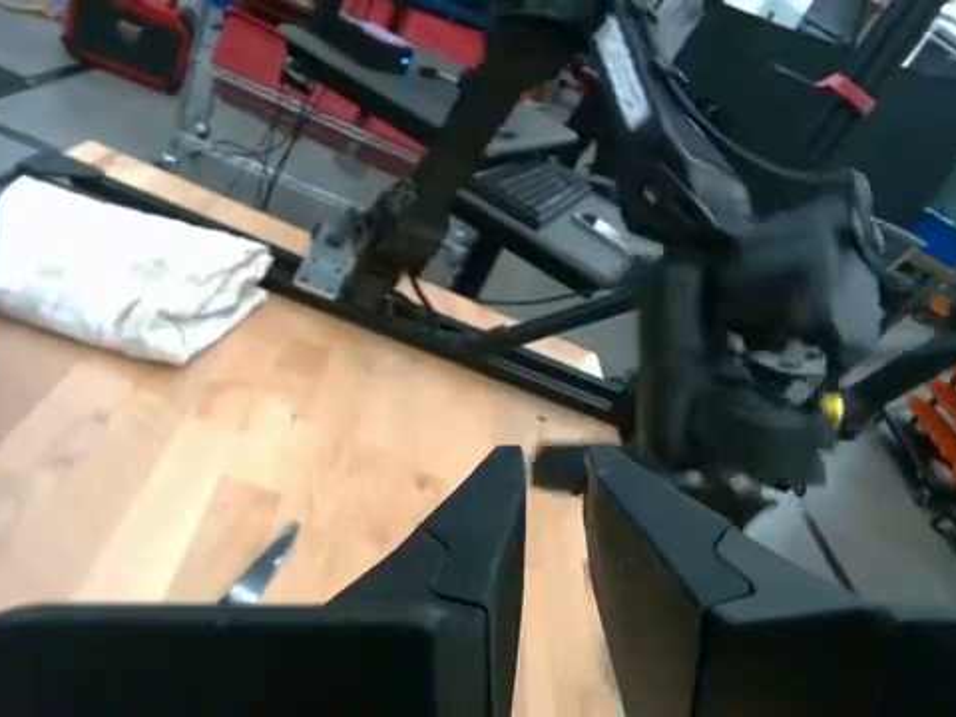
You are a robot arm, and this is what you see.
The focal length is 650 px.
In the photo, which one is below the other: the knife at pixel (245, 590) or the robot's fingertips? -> The knife at pixel (245, 590) appears below the robot's fingertips in the photo.
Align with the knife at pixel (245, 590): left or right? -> Going by the photo, left.
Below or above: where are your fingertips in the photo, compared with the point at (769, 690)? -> The fingertips appear above the point at (769, 690) in the photo.
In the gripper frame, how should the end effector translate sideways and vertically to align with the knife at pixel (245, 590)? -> Move 0.178 metres to the left and 0.235 metres down.
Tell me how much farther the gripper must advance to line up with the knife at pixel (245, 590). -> 0.258 metres more.
